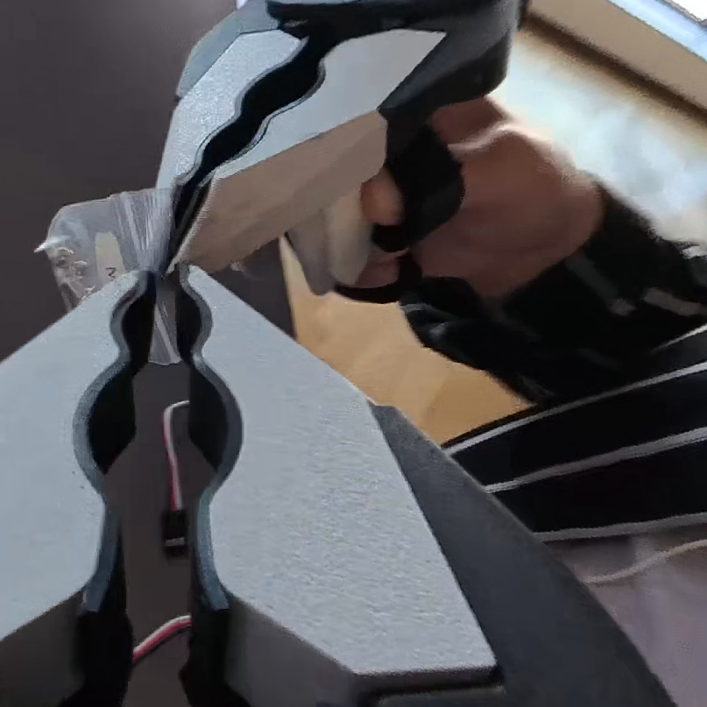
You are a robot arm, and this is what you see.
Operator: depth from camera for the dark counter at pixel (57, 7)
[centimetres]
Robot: 29.9 centimetres
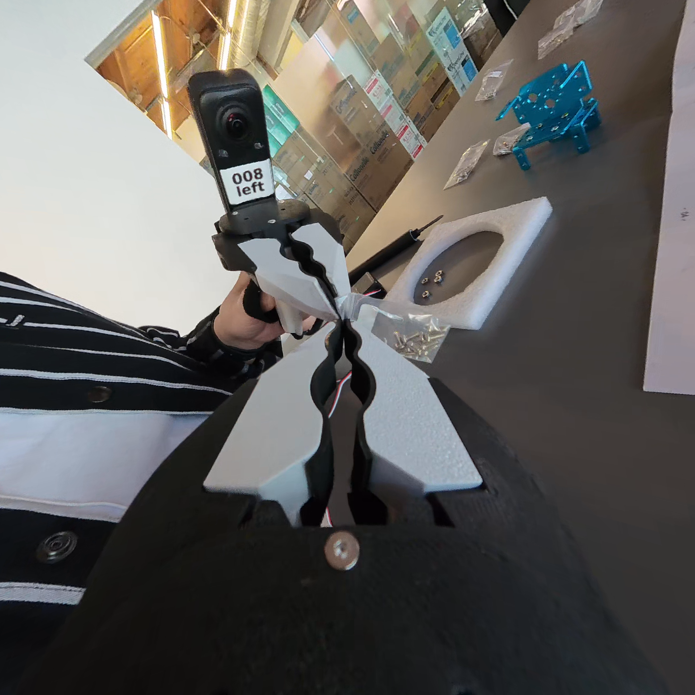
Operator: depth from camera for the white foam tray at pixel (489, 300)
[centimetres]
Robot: 20.7 centimetres
